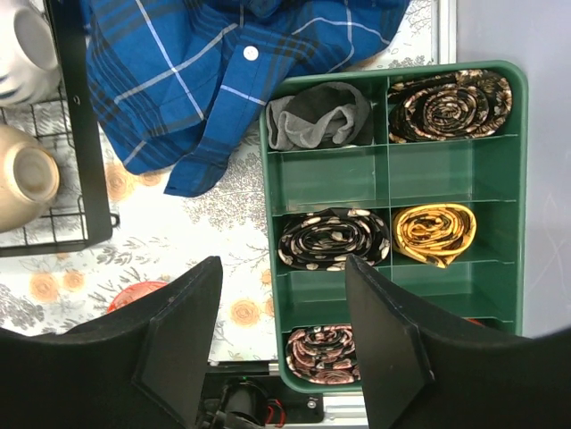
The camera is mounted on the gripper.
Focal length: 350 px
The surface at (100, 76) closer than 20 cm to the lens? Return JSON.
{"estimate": false}
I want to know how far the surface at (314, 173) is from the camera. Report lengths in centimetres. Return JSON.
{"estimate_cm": 40.0}
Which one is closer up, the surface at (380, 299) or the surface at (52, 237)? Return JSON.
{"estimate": "surface at (380, 299)"}
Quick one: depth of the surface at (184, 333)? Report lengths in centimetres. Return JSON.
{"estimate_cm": 9.6}
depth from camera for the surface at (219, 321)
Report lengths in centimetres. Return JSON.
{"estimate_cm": 43.7}
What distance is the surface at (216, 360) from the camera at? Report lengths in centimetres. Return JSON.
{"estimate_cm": 44.6}
